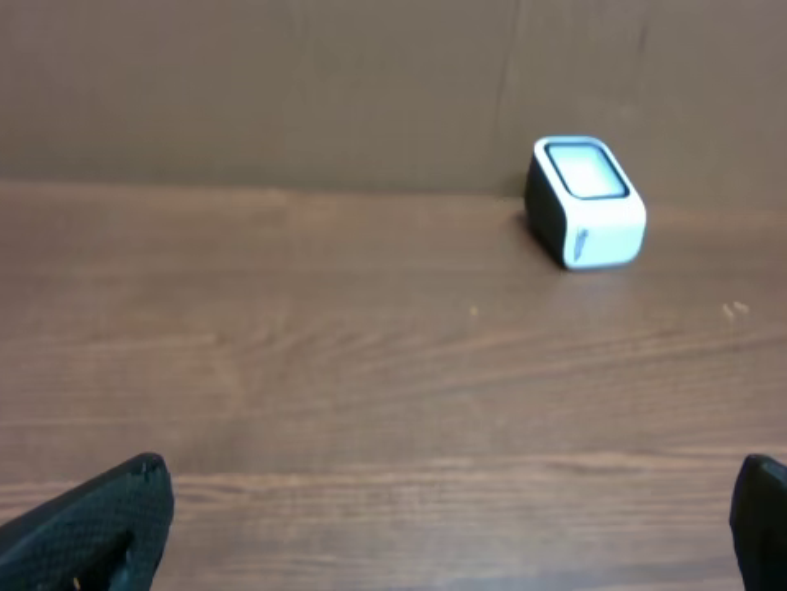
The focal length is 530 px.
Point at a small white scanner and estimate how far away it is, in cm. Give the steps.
Location: (587, 202)
Opposite edges: (526, 205), (640, 198)
Apparent span = sqrt((640 - 526)^2 + (205 - 198)^2) = 114 px
Real span: about 11.3 cm
Depth = focal length * real span / apparent span = 530 * 11.3 / 114 = 52.5 cm
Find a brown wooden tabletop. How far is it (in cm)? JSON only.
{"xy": [410, 361], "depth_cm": 39.0}
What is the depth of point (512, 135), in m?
0.61
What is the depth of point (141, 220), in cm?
51.0
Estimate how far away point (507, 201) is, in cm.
63.1
